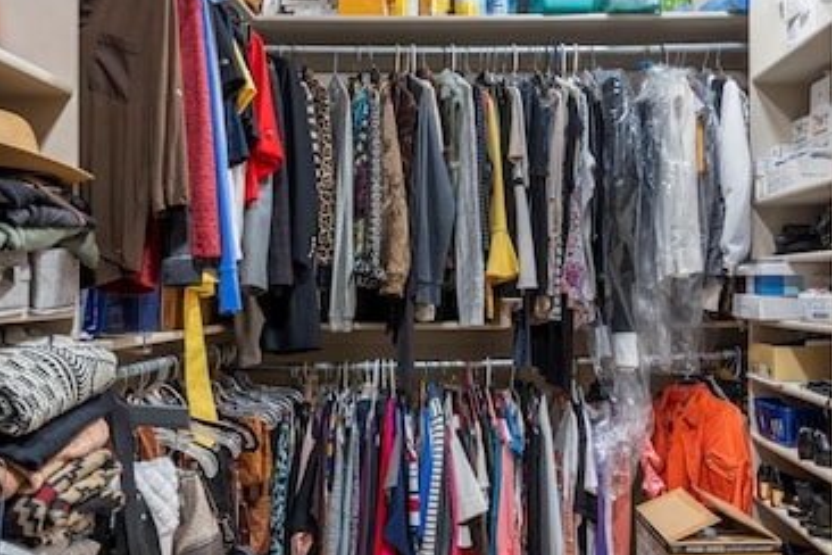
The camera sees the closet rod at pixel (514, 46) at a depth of 3.11 meters.
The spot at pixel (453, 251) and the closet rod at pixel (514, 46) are 0.88 meters apart.
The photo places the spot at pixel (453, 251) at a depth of 2.77 meters.
